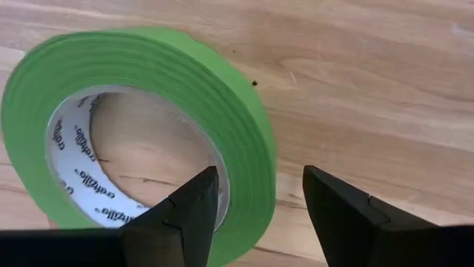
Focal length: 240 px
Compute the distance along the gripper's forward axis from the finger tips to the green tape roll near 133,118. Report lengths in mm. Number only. 25
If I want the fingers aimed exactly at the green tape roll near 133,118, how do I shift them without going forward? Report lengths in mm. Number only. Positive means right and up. (-68, +19)
